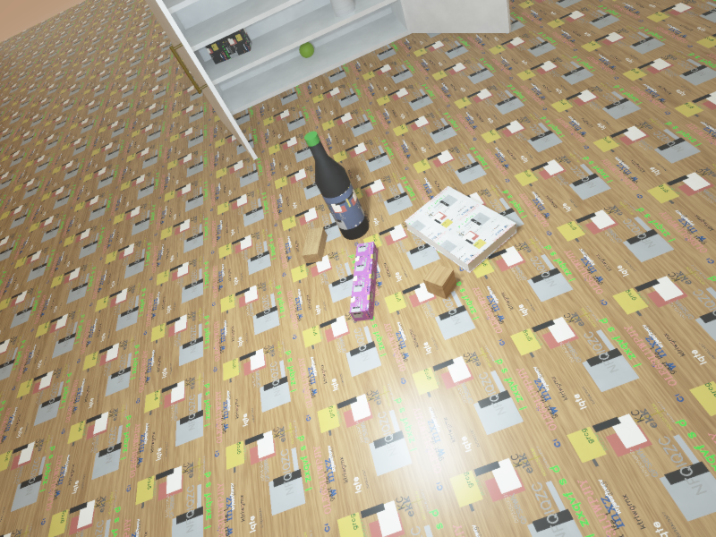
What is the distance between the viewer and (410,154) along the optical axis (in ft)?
4.424

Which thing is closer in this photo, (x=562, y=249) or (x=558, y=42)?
(x=562, y=249)

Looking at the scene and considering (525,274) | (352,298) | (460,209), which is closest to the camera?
(525,274)

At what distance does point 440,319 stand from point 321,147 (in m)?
0.453

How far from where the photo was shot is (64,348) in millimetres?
1311

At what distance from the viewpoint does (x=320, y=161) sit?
104.3cm

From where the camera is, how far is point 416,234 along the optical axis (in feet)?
3.743

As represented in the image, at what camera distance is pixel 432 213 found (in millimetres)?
1128

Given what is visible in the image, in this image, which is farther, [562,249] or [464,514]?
[562,249]

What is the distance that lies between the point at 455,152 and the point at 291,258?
0.536 m

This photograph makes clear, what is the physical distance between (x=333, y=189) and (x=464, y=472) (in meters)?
0.646

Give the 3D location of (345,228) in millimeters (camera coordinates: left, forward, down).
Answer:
(30, 1176, -100)

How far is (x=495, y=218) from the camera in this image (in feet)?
3.457

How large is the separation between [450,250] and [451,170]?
307 mm

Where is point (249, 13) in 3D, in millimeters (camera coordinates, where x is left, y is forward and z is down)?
(394, 1691, -924)

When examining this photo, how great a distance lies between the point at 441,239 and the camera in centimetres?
106.8

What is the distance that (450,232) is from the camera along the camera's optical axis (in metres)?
1.072
